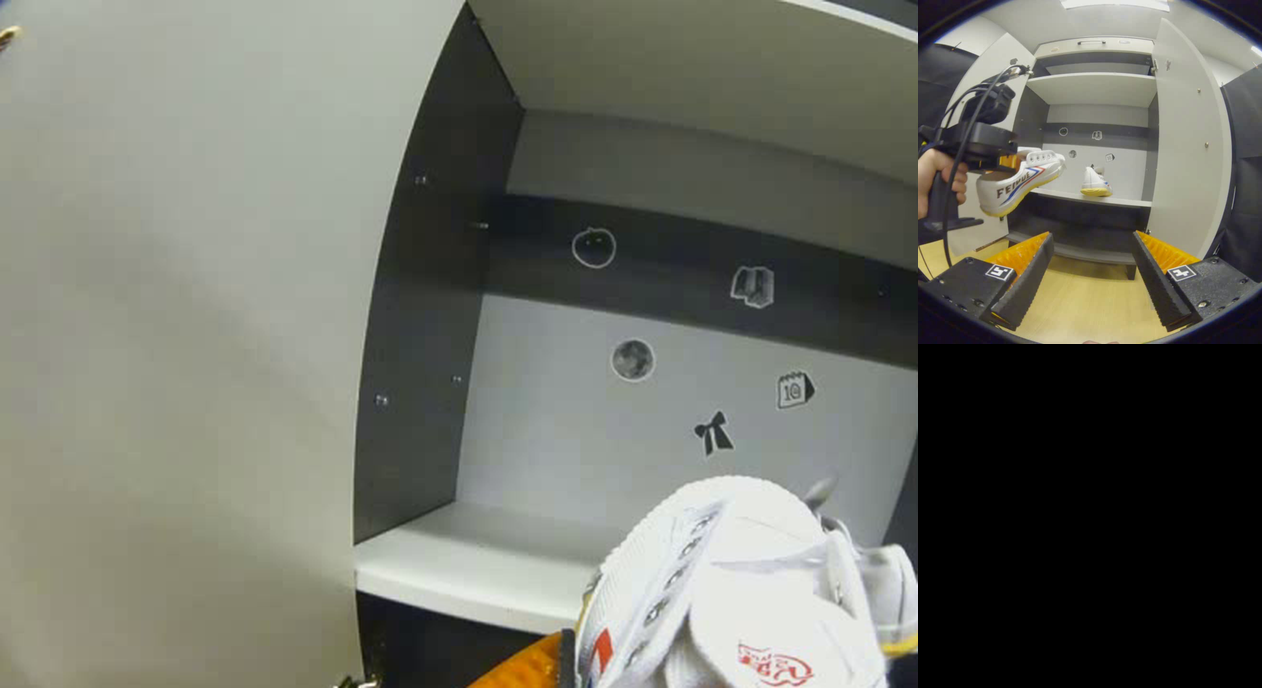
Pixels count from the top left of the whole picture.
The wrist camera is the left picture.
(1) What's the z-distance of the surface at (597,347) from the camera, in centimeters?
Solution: 48.9 cm
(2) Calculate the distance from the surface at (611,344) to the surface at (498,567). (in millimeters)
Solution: 272 mm
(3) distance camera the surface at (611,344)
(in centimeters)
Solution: 48.5 cm
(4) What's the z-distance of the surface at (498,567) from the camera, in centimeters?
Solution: 31.1 cm
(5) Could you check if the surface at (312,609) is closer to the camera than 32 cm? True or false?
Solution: true
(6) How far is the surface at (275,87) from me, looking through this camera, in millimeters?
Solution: 156 mm
